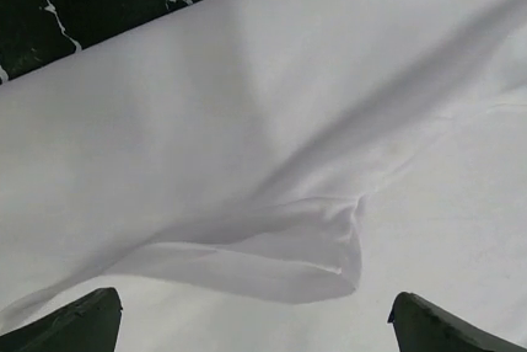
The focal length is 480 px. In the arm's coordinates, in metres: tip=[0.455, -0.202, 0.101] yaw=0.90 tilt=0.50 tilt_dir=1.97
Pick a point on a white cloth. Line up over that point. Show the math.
White cloth: pixel (464, 75)
Spot straight below the gripper: (214, 205)
Gap right in the picture ≈ 0.119 m
Gap up in the picture ≈ 0.056 m
Picture right, in the arm's axes = (cos(yaw), sin(yaw)) = (cos(0.90), sin(0.90)) = (0.622, 0.783)
Picture up, in the arm's axes = (-sin(yaw), cos(yaw)) = (-0.783, 0.622)
Move = gap right × picture right + gap up × picture up = 0.119 × (0.622, 0.783) + 0.056 × (-0.783, 0.622) = (0.030, 0.128) m
Goal = tip + move = (0.455, -0.202) + (0.030, 0.128) = (0.485, -0.074) m
Distance to move = √(0.030² + 0.128²) = 0.131 m
Lined up before moving (within 0.02 m)? 0.131 ≥ 0.02, so no
